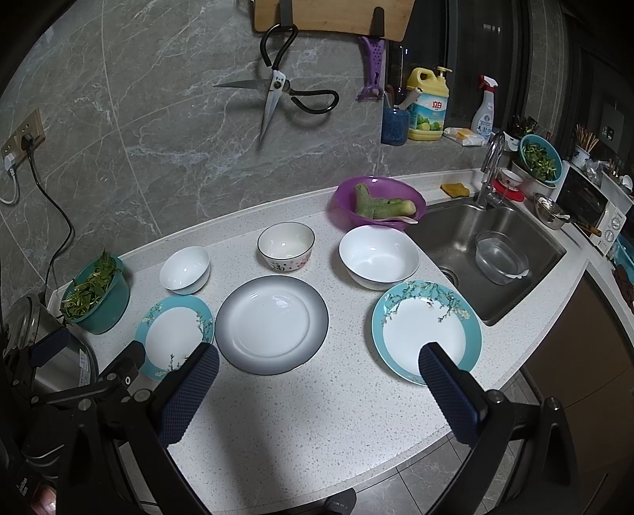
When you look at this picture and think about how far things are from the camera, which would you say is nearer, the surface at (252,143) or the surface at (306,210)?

surface at (252,143)

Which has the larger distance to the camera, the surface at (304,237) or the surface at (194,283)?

surface at (304,237)

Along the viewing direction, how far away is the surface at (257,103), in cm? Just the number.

42.4

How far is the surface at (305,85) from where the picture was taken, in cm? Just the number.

43.2

